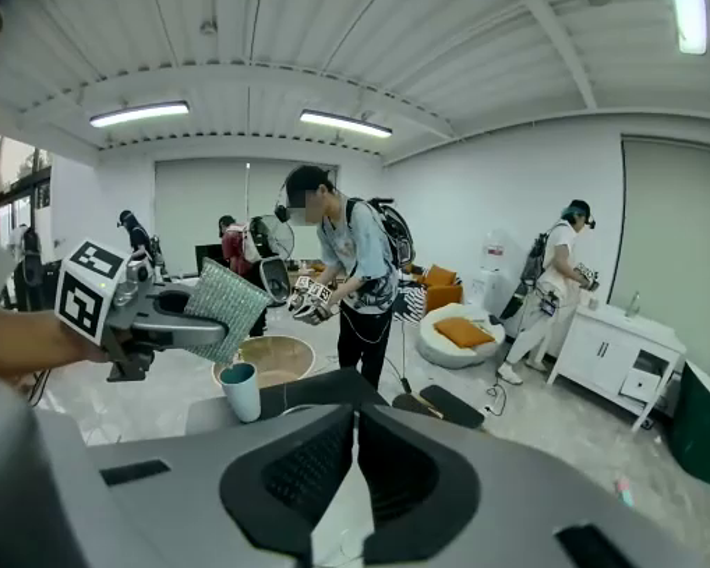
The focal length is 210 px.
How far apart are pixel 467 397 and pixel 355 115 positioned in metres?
3.670

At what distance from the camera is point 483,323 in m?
2.011

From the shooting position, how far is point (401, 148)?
3.635m

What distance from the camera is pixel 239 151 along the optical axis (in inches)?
125.77

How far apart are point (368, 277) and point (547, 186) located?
244.7 centimetres

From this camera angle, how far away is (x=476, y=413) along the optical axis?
0.775 ft

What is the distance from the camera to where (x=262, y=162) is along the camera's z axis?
3520 mm

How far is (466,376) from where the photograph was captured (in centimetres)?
169.7

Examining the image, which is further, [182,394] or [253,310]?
[182,394]

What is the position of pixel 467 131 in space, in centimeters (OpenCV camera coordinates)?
(151.8, -212.3, 235.8)

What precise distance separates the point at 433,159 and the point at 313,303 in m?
3.479

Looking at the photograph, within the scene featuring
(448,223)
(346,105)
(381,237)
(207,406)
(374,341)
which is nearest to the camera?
(207,406)

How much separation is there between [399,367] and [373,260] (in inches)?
51.87

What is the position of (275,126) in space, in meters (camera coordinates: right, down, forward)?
(-1.294, -2.568, 2.918)

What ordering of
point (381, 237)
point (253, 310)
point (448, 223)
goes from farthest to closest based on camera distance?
point (448, 223)
point (381, 237)
point (253, 310)

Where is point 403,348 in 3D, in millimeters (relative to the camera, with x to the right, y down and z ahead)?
(533, 700, 2195)

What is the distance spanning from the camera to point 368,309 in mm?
1153

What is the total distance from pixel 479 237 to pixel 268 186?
369.0 cm

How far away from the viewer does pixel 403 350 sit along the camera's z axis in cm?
214.5

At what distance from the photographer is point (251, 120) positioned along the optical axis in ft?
8.618

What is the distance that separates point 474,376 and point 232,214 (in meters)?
4.414

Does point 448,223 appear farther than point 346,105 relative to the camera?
Yes

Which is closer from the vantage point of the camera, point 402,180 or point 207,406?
point 207,406
